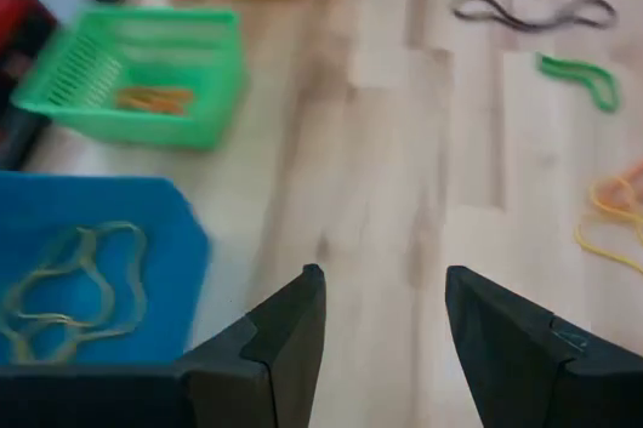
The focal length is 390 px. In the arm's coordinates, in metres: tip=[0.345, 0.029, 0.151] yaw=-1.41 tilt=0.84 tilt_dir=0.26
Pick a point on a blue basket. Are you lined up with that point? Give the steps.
Blue basket: at (21, 209)
Spot straight below the gripper: (394, 358)
Error right in the picture ≈ -0.277 m
Error up in the picture ≈ 0.105 m
Picture right, in the arm's axes = (cos(yaw), sin(yaw)) = (cos(-1.41), sin(-1.41)) = (0.160, -0.987)
Picture up, in the arm's axes = (-sin(yaw), cos(yaw)) = (0.987, 0.160)
Move = error right × picture right + error up × picture up = -0.277 × (0.160, -0.987) + 0.105 × (0.987, 0.160) = (0.059, 0.290) m
Target = tip + move = (0.345, 0.029) + (0.059, 0.290) = (0.404, 0.319) m
Length of the move = √(0.059² + 0.290²) = 0.296 m
Lined up (within 0.02 m)? 0.296 ≥ 0.02, so no
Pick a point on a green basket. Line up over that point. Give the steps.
Green basket: at (131, 46)
Spot straight below the gripper: (394, 358)
Error right in the picture ≈ -0.230 m
Error up in the picture ≈ 0.270 m
Picture right, in the arm's axes = (cos(yaw), sin(yaw)) = (cos(-1.41), sin(-1.41)) = (0.160, -0.987)
Picture up, in the arm's axes = (-sin(yaw), cos(yaw)) = (0.987, 0.160)
Move = error right × picture right + error up × picture up = -0.230 × (0.160, -0.987) + 0.270 × (0.987, 0.160) = (0.230, 0.270) m
Target = tip + move = (0.345, 0.029) + (0.230, 0.270) = (0.575, 0.299) m
Length of the move = √(0.230² + 0.270²) = 0.355 m
Lined up before the move (within 0.02 m)? 0.355 ≥ 0.02, so no
